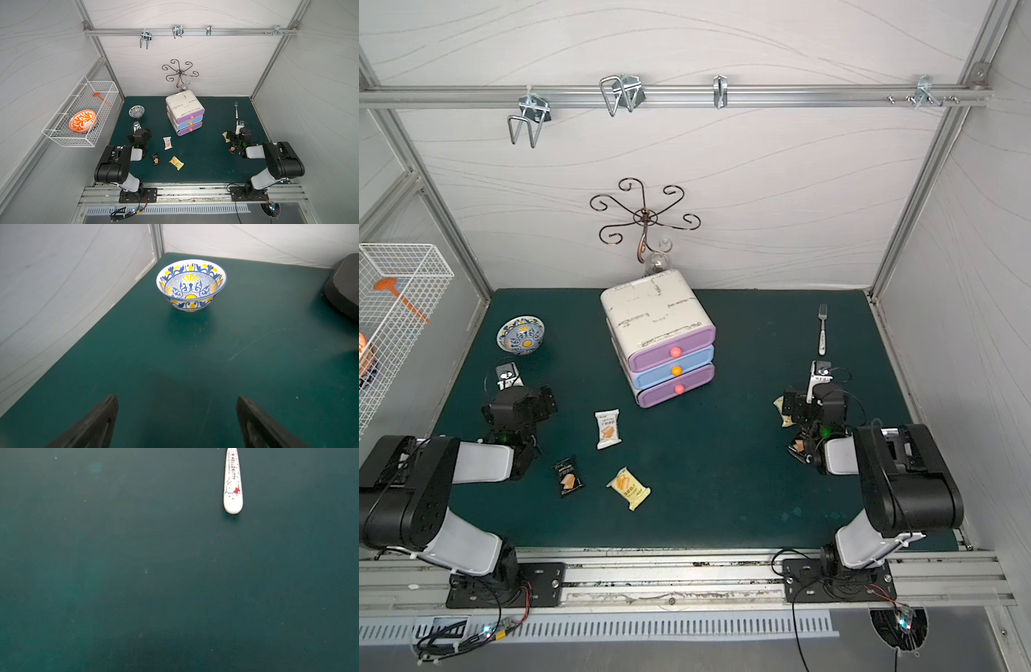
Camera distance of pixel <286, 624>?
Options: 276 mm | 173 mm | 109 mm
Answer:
173 mm
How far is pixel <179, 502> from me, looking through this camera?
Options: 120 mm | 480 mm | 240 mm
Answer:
240 mm
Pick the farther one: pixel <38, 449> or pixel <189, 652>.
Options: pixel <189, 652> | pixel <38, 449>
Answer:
pixel <38, 449>
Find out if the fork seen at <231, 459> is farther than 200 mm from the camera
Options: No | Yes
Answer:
Yes
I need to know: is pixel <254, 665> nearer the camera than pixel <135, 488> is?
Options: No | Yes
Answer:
Yes
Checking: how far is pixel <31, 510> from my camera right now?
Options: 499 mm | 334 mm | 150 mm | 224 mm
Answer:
224 mm
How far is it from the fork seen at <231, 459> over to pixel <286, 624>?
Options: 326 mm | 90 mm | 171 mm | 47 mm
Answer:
171 mm
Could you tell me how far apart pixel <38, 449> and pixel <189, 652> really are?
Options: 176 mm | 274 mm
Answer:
274 mm
